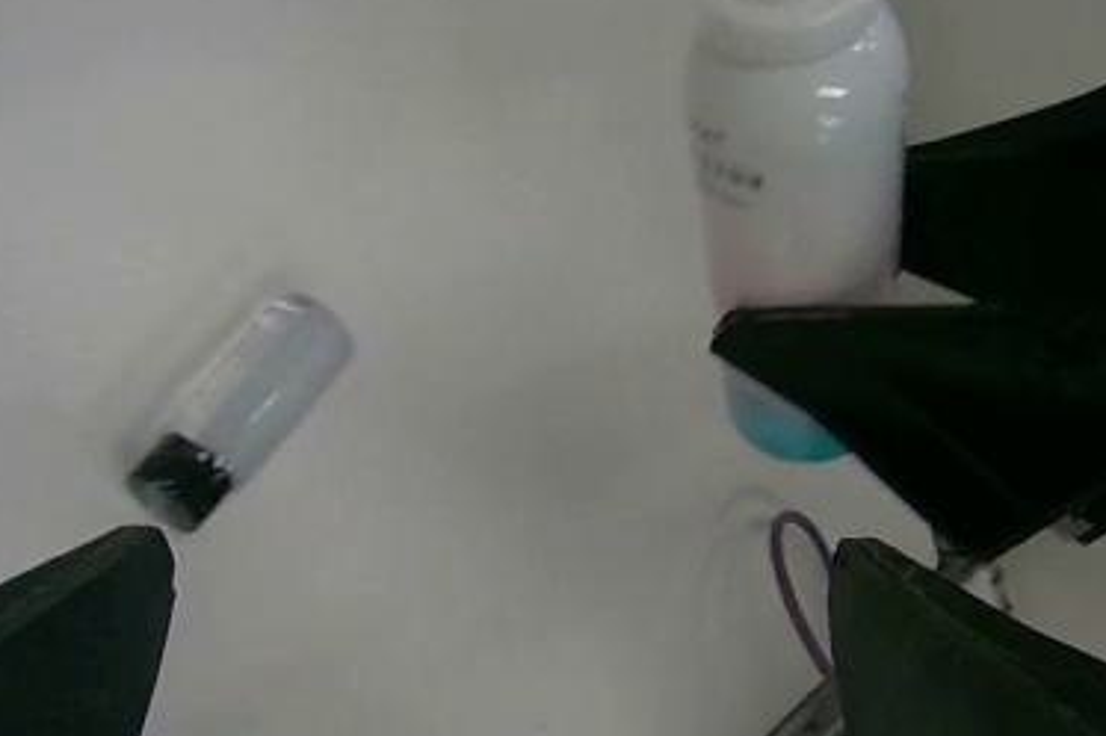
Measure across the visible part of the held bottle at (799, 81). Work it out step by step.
Real span ~ 4.1 cm
Edges: (687, 81), (906, 81)
Span in the image = 906 - 687 = 219 px
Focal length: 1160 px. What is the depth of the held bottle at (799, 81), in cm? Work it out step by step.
Distance = focal length * real span / span in the image = 1160 * 4.1 / 219 = 21.7 cm
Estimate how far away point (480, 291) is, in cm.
50.8
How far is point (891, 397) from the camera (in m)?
0.247
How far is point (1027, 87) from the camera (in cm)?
72.1
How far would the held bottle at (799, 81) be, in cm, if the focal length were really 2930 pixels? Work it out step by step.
Distance = focal length * real span / span in the image = 2930 * 4.1 / 219 = 54.9 cm
